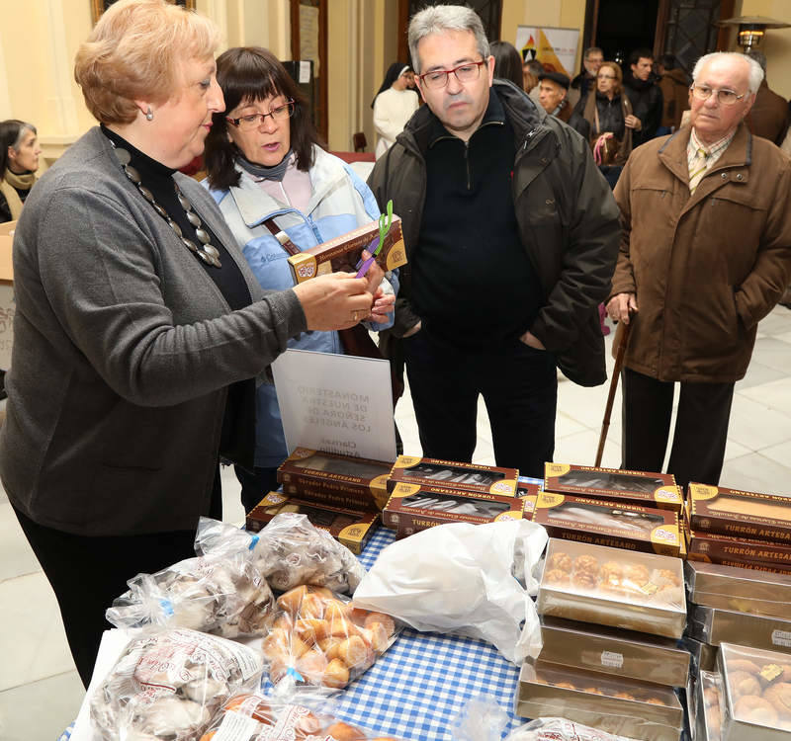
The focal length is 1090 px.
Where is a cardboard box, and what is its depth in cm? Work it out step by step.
Pixel: (613, 588)
Endpoints: (542, 574), (684, 602)
Span in pixels = √((684 − 542)² + (602 − 574)²) = 145 px
Real span ≈ 20.3 cm
Depth = focal length × real span ÷ span in pixels = 1090 × 20.3 ÷ 145 = 152.6 cm
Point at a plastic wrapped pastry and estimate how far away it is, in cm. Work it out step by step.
Pixel: (199, 597)
Endpoints: (108, 611), (270, 591)
Span in pixels = √((270 − 108)² + (611 − 591)²) = 163 px
Real span ≈ 23.6 cm
Depth = focal length × real span ÷ span in pixels = 1090 × 23.6 ÷ 163 = 157.8 cm
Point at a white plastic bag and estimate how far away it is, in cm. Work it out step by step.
Pixel: (463, 583)
Endpoints: (366, 575), (534, 589)
Span in pixels = √((534 − 366)² + (589 − 575)²) = 169 px
Real span ≈ 25.1 cm
Depth = focal length × real span ÷ span in pixels = 1090 × 25.1 ÷ 169 = 161.9 cm
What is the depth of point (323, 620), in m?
1.583
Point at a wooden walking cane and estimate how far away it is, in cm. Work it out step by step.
Pixel: (612, 386)
Endpoints: (596, 465), (630, 317)
Span in pixels = √((630 − 596)² + (465 − 317)²) = 152 px
Real span ≈ 39.5 cm
Depth = focal length × real span ÷ span in pixels = 1090 × 39.5 ÷ 152 = 283.3 cm
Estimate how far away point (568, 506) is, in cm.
173.0
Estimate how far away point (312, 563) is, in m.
1.651
